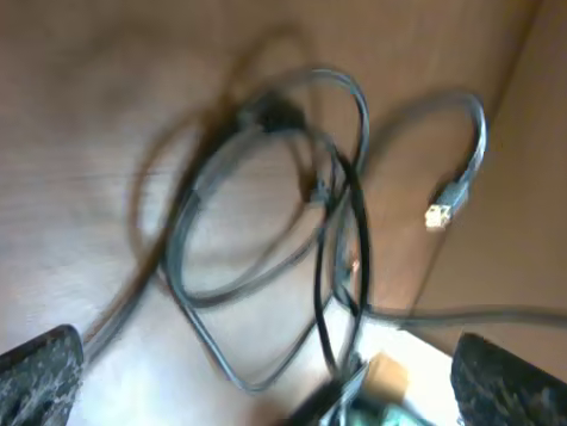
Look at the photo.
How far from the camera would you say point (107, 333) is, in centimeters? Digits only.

19.4

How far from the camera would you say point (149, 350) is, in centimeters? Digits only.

22.4

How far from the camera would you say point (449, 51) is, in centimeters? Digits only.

43.2

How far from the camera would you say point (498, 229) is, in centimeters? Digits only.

82.1

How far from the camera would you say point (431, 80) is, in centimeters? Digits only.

42.2

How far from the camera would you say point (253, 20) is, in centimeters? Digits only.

19.1

